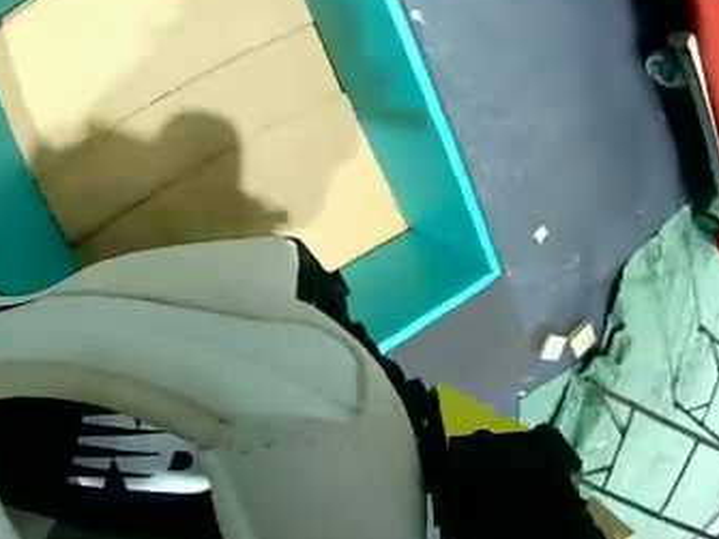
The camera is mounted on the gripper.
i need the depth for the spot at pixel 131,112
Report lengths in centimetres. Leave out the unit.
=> 32.1
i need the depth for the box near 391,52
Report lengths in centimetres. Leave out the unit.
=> 25.9
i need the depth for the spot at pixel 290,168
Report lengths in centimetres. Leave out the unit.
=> 38.0
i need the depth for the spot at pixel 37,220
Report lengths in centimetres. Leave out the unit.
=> 29.7
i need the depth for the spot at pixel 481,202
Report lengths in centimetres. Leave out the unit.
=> 137.7
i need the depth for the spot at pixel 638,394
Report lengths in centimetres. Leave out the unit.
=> 210.3
